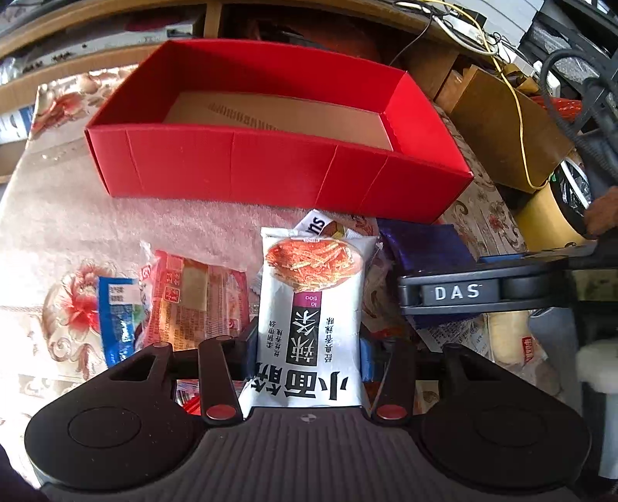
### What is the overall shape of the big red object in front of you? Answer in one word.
Rectangular

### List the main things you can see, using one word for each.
Box, packets, tablecloth, cable, gripper

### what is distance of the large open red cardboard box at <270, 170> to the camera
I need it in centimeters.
18.1

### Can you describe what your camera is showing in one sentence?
A black gripper is positioned around a white packet with Chinese writing, with other colorful packets and an open red box on a floral-patterned cloth.

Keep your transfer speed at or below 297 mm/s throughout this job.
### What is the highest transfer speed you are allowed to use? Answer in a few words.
297 mm/s

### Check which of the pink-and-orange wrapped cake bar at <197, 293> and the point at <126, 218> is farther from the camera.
point at <126, 218>

